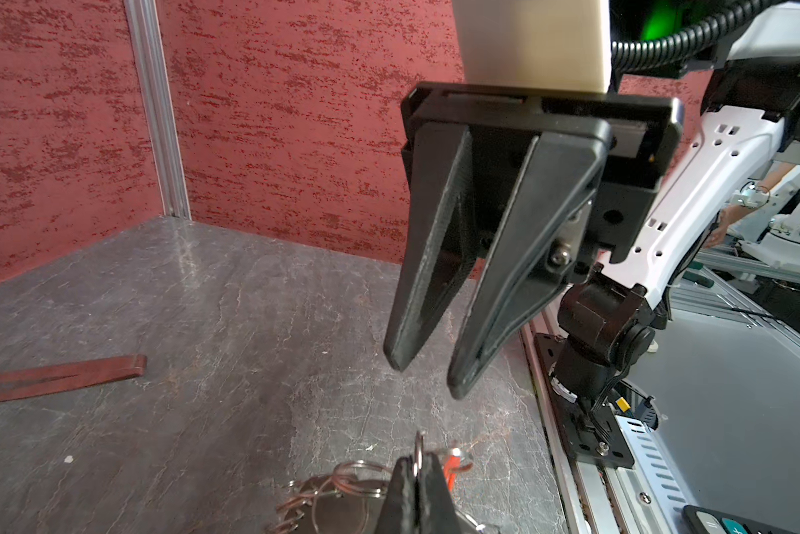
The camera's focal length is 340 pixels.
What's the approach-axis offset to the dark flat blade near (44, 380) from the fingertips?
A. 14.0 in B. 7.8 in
B
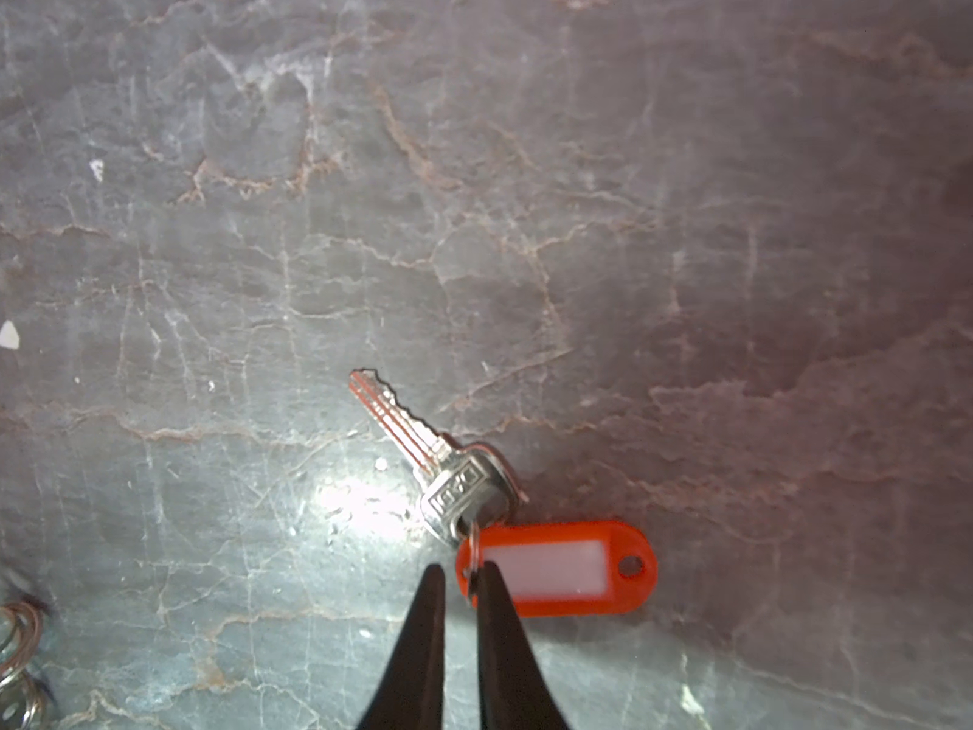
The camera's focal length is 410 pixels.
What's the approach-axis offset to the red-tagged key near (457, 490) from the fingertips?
0.7 in
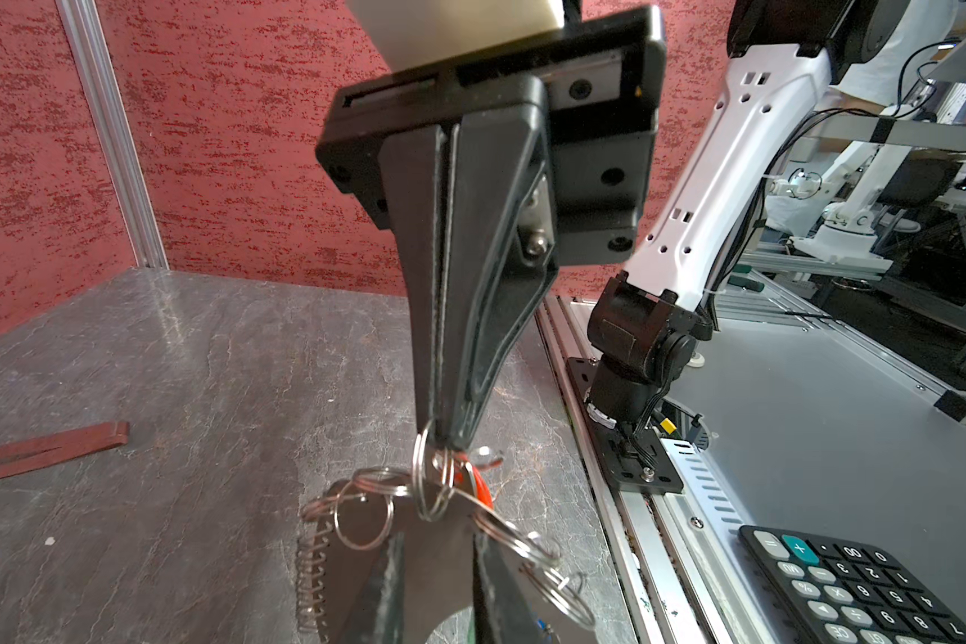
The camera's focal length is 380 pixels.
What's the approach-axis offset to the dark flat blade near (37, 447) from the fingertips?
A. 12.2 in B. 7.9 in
B
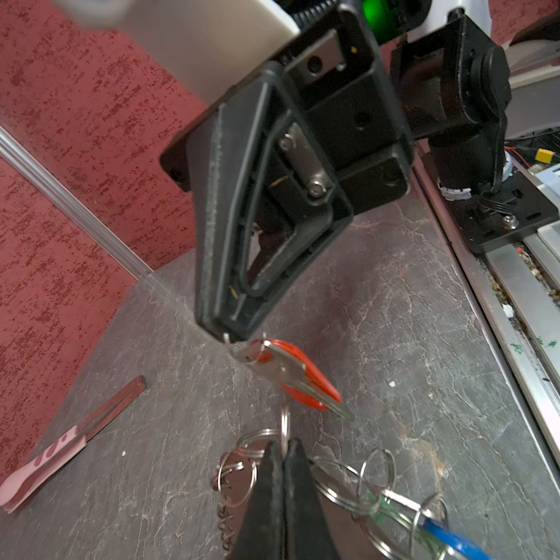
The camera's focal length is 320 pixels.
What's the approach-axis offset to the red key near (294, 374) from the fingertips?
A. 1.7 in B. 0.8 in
B
